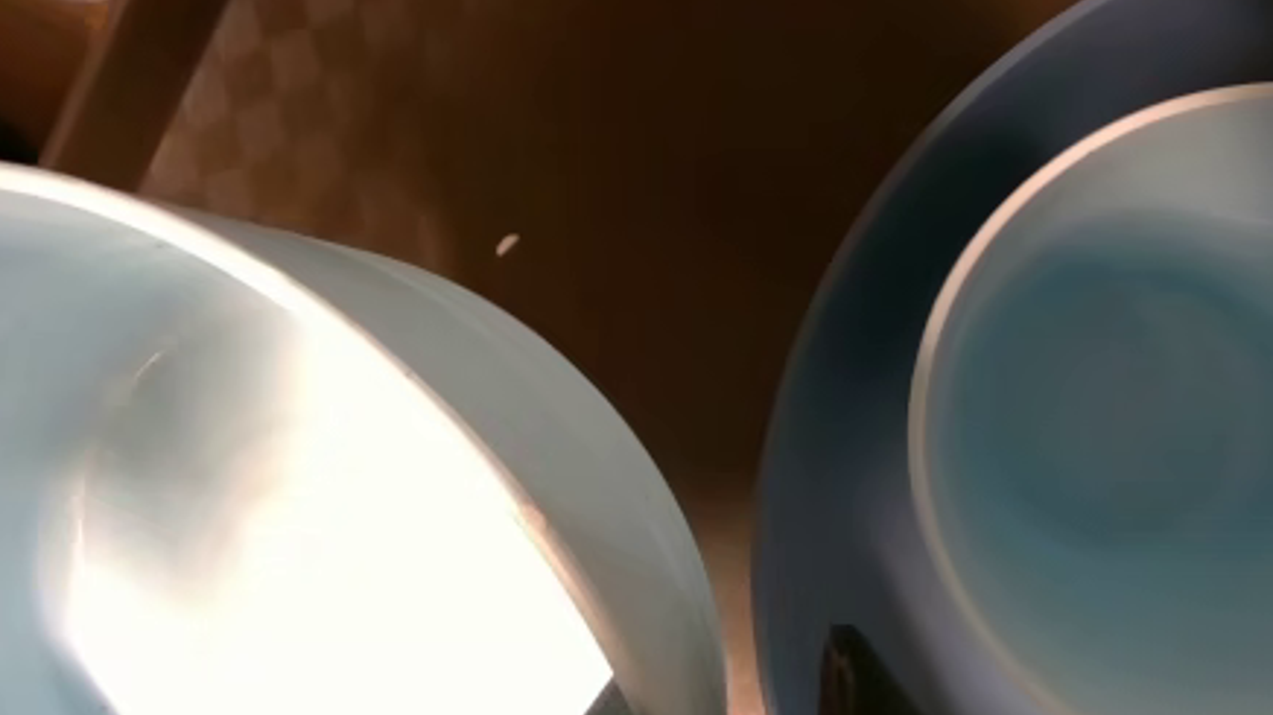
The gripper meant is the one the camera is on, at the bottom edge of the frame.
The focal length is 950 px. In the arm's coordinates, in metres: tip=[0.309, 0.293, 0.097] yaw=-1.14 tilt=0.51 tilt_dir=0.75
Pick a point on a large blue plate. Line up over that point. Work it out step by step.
Large blue plate: pixel (827, 427)
Spot straight below the gripper: (792, 601)
Gap right in the picture ≈ 0.005 m
Gap up in the picture ≈ 0.027 m
Picture right, in the arm's axes = (cos(yaw), sin(yaw)) = (cos(-1.14), sin(-1.14)) = (0.418, -0.909)
Picture up, in the arm's axes = (-sin(yaw), cos(yaw)) = (0.909, 0.418)
Move = gap right × picture right + gap up × picture up = 0.005 × (0.418, -0.909) + 0.027 × (0.909, 0.418) = (0.027, 0.007) m
Target = tip + move = (0.309, 0.293) + (0.027, 0.007) = (0.336, 0.300) m
Length of the move = √(0.027² + 0.007²) = 0.028 m
Lined up before the move (within 0.02 m)? 0.028 ≥ 0.02, so no
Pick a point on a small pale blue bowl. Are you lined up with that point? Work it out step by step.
Small pale blue bowl: pixel (1265, 427)
Spot straight below the gripper: (792, 601)
Gap right in the picture ≈ 0.083 m
Gap up in the picture ≈ 0.028 m
Picture right, in the arm's axes = (cos(yaw), sin(yaw)) = (cos(-1.14), sin(-1.14)) = (0.418, -0.909)
Picture up, in the arm's axes = (-sin(yaw), cos(yaw)) = (0.909, 0.418)
Move = gap right × picture right + gap up × picture up = 0.083 × (0.418, -0.909) + 0.028 × (0.909, 0.418) = (0.060, -0.064) m
Target = tip + move = (0.309, 0.293) + (0.060, -0.064) = (0.369, 0.229) m
Length of the move = √(0.060² + (-0.064)²) = 0.088 m
Lined up (within 0.02 m)? 0.088 ≥ 0.02, so no
